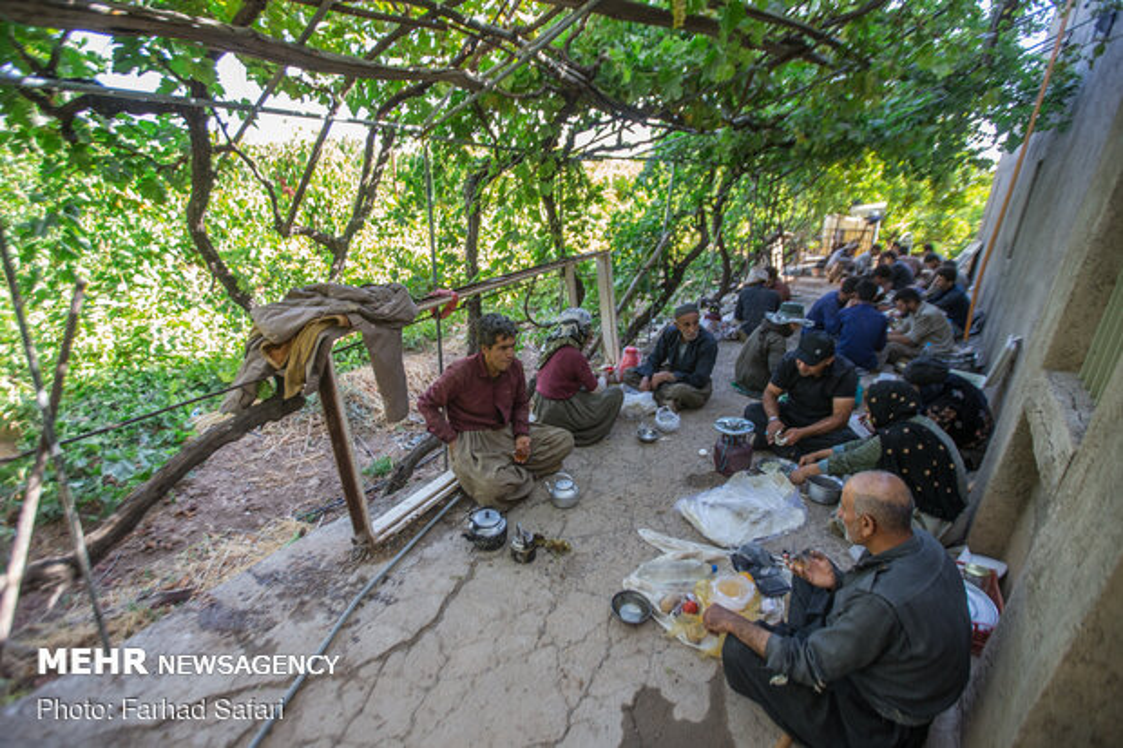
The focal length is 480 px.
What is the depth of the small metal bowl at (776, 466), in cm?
410.5
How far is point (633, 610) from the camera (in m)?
2.752
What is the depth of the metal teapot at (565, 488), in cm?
381.1
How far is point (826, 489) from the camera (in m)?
3.686
